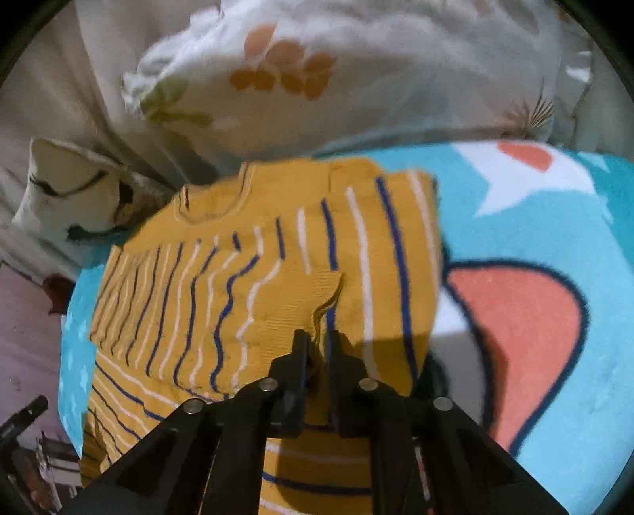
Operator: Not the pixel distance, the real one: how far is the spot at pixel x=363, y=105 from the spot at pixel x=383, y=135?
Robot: 4.2 cm
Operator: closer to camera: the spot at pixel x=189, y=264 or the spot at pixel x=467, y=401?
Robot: the spot at pixel x=467, y=401
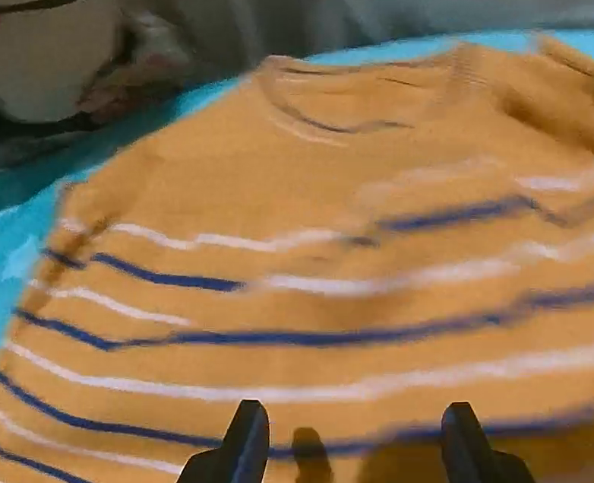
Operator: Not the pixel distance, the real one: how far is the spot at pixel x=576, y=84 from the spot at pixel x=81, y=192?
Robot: 30.3 cm
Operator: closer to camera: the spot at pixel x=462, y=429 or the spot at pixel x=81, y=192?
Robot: the spot at pixel x=462, y=429
